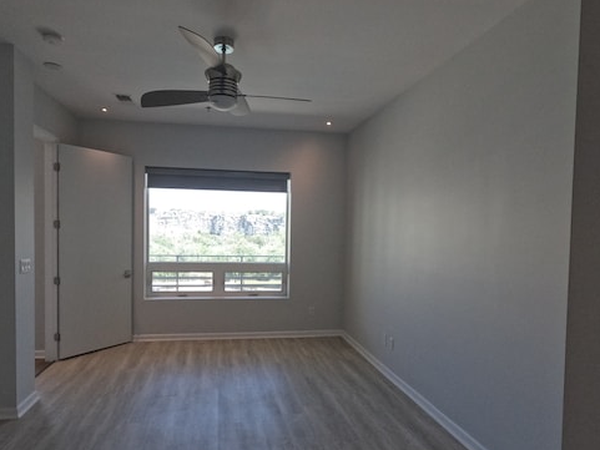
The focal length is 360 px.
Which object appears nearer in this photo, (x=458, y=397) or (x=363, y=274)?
(x=458, y=397)

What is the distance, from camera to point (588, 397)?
687 millimetres

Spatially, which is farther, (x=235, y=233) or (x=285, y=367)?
(x=235, y=233)

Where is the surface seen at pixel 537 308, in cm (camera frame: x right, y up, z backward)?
(126, -46, -203)

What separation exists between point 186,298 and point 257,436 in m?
2.49

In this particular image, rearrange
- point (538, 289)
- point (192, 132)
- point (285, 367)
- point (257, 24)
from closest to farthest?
point (538, 289)
point (257, 24)
point (285, 367)
point (192, 132)

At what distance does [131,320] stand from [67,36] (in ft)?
10.4

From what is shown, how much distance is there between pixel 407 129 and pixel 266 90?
53.5 inches

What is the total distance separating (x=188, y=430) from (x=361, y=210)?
118 inches

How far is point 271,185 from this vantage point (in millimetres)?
4860

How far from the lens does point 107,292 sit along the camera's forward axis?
4.06 m

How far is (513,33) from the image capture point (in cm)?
228

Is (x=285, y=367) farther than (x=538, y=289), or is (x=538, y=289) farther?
(x=285, y=367)

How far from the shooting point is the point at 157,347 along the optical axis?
13.8 ft

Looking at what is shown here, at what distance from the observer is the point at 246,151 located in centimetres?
475

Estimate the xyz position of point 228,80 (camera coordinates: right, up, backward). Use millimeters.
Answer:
(-499, 987, -2513)

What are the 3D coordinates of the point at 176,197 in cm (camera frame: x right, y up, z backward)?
(-161, 35, -460)

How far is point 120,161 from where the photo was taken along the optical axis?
422cm

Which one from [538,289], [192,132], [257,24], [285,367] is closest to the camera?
[538,289]

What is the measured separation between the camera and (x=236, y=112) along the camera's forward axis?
289 cm

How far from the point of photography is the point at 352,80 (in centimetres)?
327

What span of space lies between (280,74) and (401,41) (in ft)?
3.29

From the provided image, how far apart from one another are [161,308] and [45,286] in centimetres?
131
